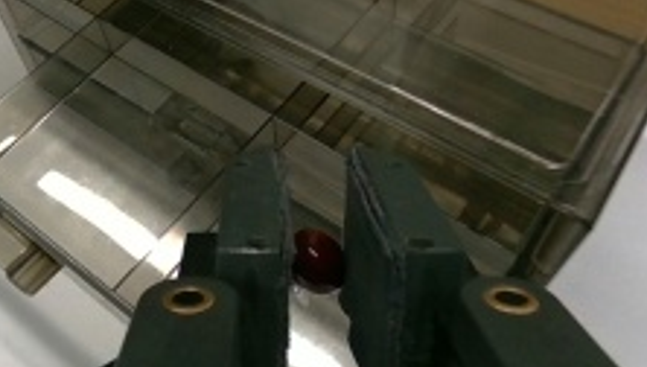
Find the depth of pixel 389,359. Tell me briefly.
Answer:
Pixel 389,359 sits about 7.8 cm away.
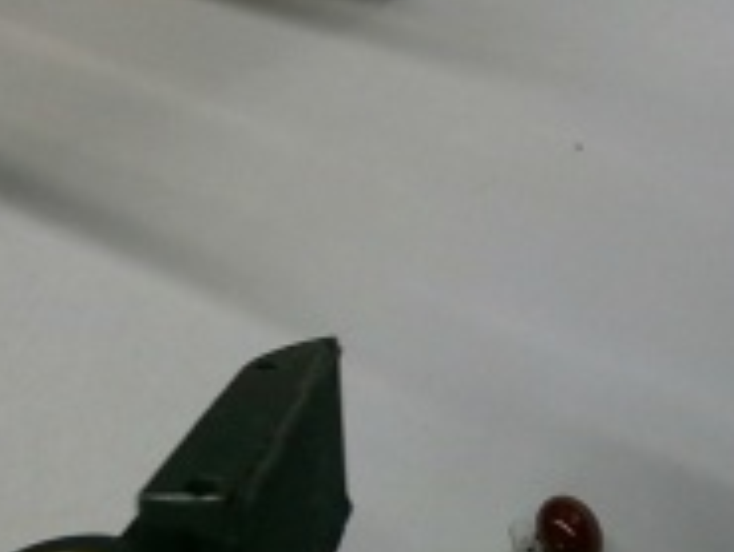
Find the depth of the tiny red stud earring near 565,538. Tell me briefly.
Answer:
The tiny red stud earring near 565,538 sits about 11.8 cm away.
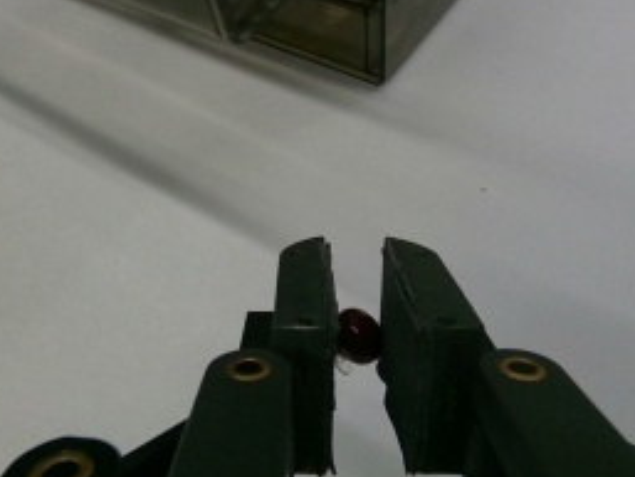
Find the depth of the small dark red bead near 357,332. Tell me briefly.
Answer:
The small dark red bead near 357,332 sits about 9.0 cm away.
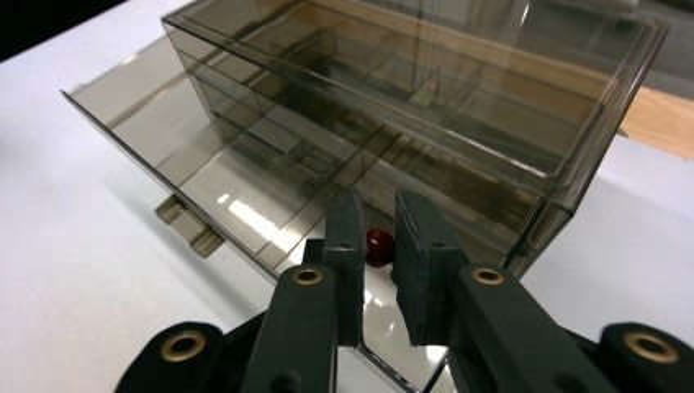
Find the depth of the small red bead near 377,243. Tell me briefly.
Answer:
The small red bead near 377,243 sits about 9.5 cm away.
